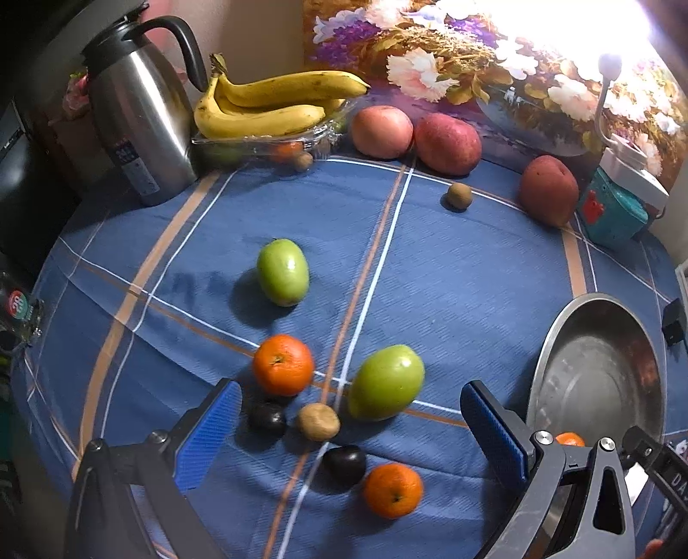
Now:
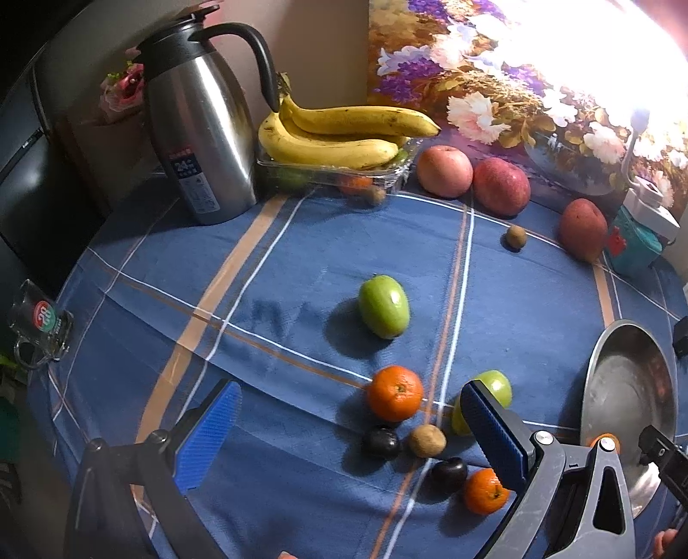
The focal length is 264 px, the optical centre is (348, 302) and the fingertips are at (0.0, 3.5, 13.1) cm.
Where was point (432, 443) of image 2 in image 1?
[317, 425]
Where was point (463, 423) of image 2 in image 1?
[363, 404]
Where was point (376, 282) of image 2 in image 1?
[273, 246]
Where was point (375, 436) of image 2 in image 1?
[258, 410]
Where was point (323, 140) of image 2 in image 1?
[253, 113]
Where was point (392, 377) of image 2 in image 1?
[272, 346]
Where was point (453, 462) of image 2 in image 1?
[348, 449]
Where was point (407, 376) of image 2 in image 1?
[290, 346]
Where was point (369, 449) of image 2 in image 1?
[254, 423]
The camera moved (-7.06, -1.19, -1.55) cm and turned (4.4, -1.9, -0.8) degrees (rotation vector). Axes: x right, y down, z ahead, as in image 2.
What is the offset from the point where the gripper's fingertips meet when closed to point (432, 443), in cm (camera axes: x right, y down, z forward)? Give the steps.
In image 1: (317, 425)
Lens distortion: too large to triangulate
Depth ≈ 15.3 cm
Right of the camera ≈ 5.6 cm
Down from the camera ≈ 9.5 cm
From the fingertips = (right, down, depth) − fingertips = (5.6, 9.5, 15.3) − (0.0, 3.5, 13.1) = (5.6, 6.0, 2.2) cm
Would closing now pinch that exact spot? no
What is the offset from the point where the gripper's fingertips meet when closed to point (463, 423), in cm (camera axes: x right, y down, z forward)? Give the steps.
In image 1: (363, 404)
Lens distortion: too large to triangulate
Depth ≈ 15.7 cm
Right of the camera ≈ 8.0 cm
Down from the camera ≈ 8.4 cm
From the fingertips = (right, down, depth) − fingertips = (8.0, 8.4, 15.7) − (0.0, 3.5, 13.1) = (8.0, 4.9, 2.6) cm
Would closing now pinch that exact spot? no
